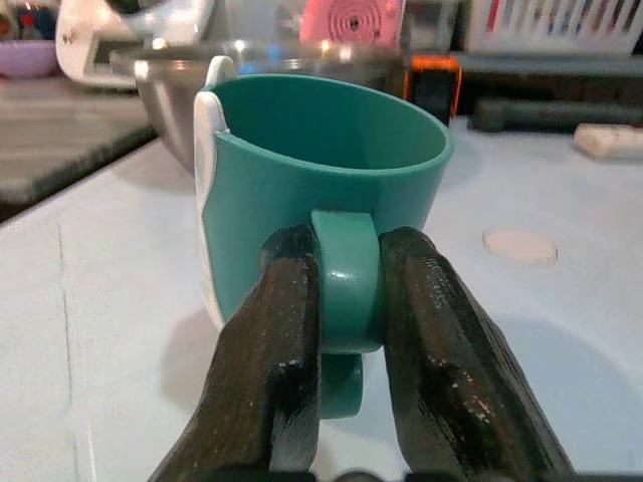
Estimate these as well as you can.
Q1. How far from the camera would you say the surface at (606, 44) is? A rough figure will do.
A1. Roughly 52 centimetres from the viewpoint.

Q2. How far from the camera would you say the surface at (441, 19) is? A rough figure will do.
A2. Roughly 55 centimetres from the viewpoint.

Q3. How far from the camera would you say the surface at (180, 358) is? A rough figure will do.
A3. Roughly 18 centimetres from the viewpoint.

